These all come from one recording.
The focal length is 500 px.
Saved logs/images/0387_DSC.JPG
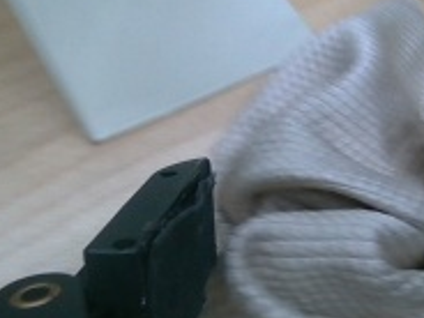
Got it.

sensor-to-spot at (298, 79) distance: 17 cm
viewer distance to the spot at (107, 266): 7 cm
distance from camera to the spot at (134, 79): 17 cm
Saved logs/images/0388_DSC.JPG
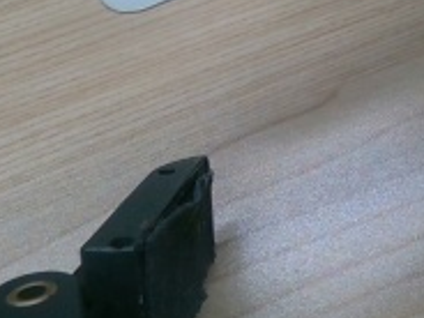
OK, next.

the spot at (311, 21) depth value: 14 cm
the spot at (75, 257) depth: 11 cm
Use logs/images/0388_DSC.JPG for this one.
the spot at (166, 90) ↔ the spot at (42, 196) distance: 4 cm
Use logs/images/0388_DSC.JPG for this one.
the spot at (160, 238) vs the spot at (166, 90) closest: the spot at (160, 238)
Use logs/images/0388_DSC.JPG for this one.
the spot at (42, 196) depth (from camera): 12 cm
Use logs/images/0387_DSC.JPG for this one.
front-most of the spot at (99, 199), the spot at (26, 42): the spot at (99, 199)
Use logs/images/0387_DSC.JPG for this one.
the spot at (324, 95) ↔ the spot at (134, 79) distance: 6 cm
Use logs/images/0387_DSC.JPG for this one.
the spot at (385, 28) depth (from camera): 16 cm
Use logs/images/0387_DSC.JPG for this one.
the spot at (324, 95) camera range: 16 cm
